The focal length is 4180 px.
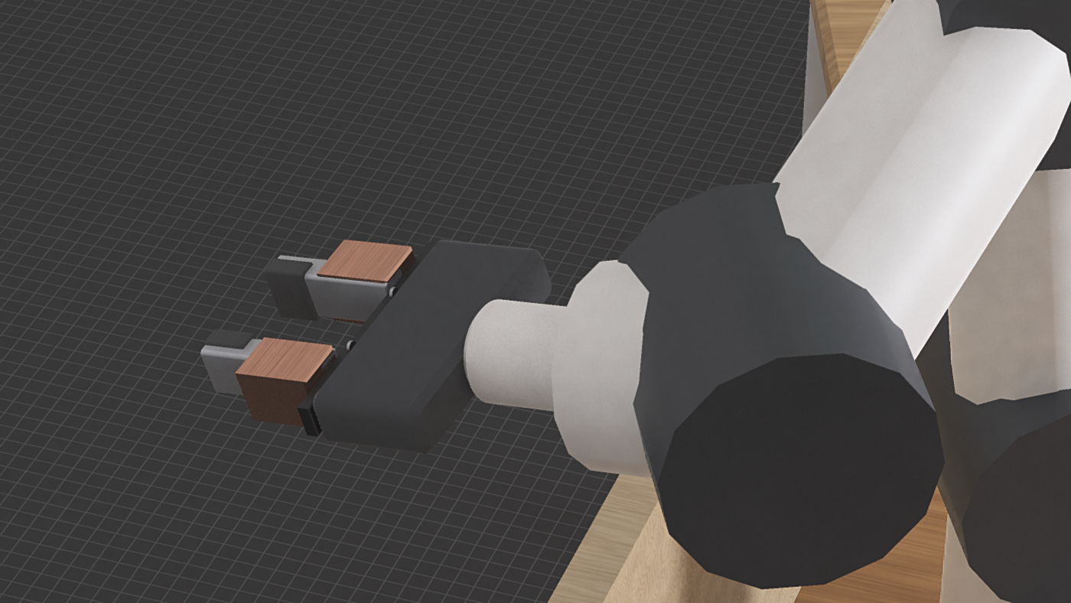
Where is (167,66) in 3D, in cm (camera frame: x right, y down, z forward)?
(-32.9, -21.0, 374.1)

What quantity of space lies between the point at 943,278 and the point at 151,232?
2.025 m

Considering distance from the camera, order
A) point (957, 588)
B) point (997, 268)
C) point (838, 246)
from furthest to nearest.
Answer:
point (957, 588)
point (997, 268)
point (838, 246)

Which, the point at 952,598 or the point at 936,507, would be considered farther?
the point at 936,507

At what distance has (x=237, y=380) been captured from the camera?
1638mm

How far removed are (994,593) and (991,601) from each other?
40 mm

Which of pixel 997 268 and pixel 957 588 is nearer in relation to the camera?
pixel 997 268

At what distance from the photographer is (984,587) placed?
1769 mm

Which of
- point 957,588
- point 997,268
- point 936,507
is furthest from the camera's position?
point 936,507

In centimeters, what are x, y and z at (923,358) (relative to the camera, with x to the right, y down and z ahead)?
(16.5, 2.4, 177.1)

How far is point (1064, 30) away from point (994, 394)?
0.191 metres

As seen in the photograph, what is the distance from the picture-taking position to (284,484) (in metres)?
3.222

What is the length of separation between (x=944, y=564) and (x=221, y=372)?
35.3 centimetres

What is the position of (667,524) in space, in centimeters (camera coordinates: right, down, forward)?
(4.7, 8.0, 149.8)

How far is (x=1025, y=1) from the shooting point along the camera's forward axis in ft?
5.154

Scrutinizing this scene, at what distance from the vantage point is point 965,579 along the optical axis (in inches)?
69.92

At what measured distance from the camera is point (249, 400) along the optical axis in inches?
63.94

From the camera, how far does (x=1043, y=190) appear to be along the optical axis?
5.387 feet

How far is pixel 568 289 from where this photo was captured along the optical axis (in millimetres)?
3454

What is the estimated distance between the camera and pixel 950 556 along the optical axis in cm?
178.5

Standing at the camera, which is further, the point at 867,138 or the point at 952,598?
the point at 952,598

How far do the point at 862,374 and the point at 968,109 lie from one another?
13.7 cm

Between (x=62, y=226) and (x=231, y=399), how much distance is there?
0.294 metres
